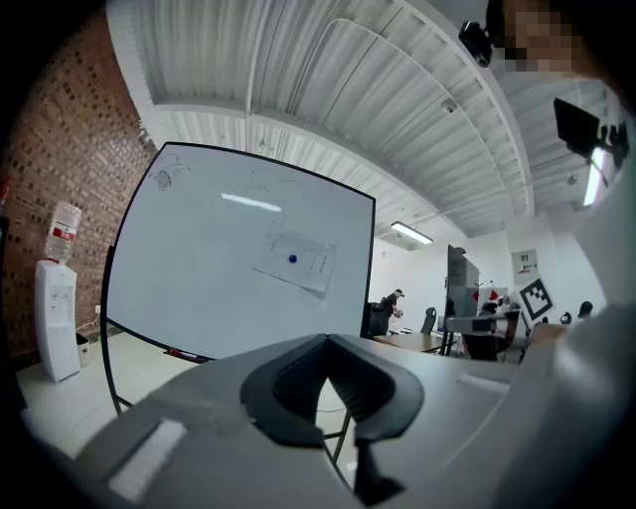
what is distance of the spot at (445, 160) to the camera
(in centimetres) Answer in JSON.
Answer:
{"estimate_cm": 121.1}
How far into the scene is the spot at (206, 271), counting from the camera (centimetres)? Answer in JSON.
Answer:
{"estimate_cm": 47.1}
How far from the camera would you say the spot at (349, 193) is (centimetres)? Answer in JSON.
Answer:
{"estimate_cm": 73.6}
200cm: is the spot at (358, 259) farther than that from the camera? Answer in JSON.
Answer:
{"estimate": false}
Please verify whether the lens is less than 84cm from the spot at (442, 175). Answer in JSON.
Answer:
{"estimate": false}
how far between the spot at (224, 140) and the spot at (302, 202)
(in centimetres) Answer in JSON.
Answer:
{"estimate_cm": 194.1}
